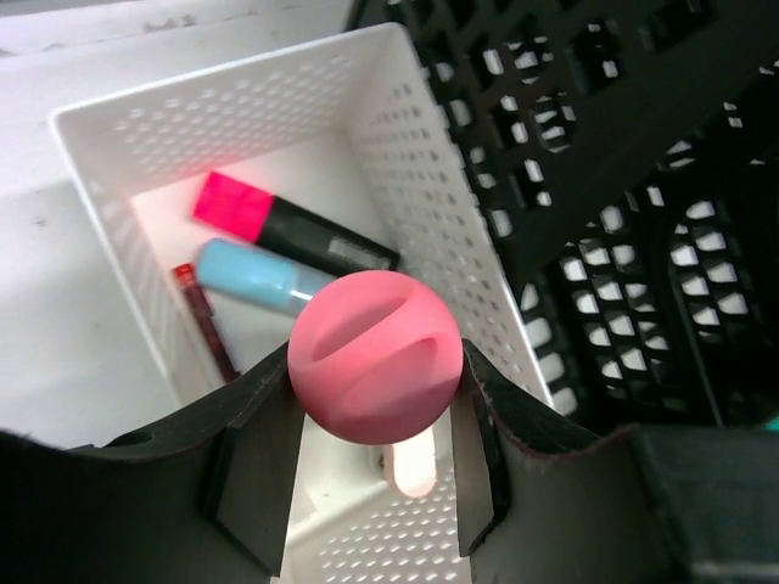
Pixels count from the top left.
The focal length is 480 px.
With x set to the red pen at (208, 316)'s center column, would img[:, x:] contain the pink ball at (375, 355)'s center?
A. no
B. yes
B
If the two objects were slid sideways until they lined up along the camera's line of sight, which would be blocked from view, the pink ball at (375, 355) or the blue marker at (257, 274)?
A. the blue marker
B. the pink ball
A
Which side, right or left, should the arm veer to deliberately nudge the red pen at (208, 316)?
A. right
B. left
B
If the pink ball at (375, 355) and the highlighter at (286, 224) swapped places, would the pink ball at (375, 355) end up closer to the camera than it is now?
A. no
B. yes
A
